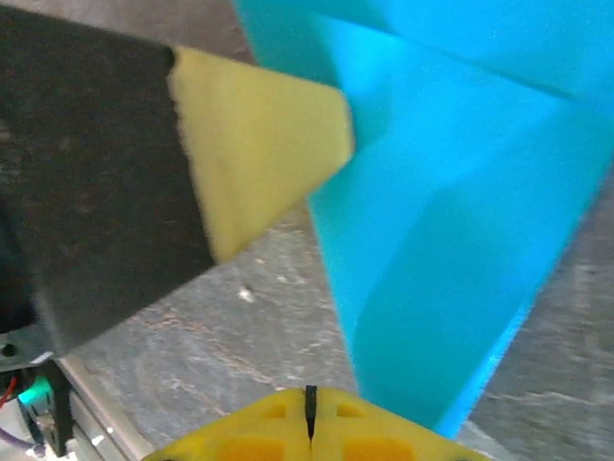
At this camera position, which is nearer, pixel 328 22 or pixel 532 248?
pixel 532 248

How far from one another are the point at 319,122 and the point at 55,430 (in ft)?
1.069

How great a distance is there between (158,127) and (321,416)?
55mm

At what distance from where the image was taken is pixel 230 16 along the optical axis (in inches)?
4.65

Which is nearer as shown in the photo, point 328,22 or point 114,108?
point 114,108

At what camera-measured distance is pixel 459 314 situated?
8.6cm

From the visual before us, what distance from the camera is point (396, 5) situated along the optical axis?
8.5 centimetres

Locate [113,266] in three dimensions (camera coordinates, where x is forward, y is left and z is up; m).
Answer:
(0.074, 0.032, -0.006)

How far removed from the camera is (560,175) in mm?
71

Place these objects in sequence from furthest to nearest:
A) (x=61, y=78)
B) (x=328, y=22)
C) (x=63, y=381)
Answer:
(x=63, y=381)
(x=328, y=22)
(x=61, y=78)

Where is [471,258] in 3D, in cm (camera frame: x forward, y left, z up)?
(8.3, -3.1, -0.5)

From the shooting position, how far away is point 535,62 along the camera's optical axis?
0.070m

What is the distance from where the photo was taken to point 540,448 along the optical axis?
8.3cm

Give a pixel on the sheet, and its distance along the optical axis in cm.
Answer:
[449,270], 8.6 cm

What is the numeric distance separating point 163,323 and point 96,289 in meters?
0.110

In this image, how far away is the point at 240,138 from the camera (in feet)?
0.248

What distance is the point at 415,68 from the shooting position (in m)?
0.084

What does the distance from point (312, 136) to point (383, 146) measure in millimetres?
16
